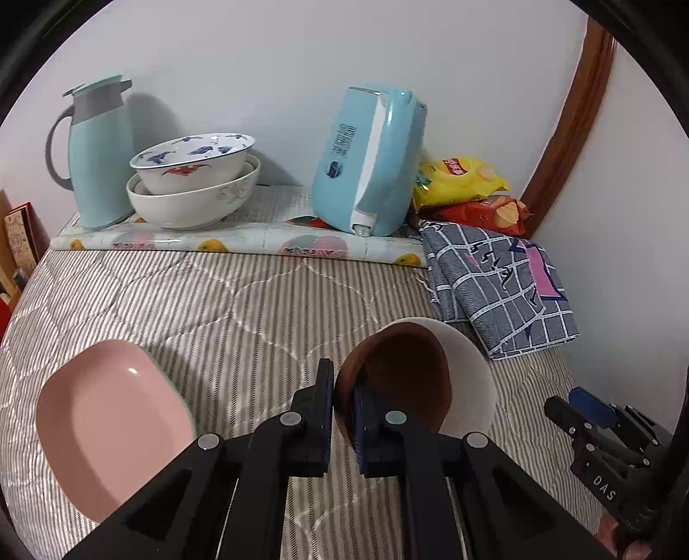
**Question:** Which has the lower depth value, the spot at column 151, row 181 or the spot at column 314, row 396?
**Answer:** the spot at column 314, row 396

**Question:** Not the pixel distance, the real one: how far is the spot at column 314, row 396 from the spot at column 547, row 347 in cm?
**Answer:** 40.9 cm

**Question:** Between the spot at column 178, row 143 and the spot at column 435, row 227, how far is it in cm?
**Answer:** 41.4 cm

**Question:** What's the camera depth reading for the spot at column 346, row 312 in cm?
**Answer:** 28.6 cm

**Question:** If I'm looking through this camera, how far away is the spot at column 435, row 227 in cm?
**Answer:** 31.5 cm

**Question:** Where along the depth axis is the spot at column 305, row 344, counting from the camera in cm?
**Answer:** 25.2 cm

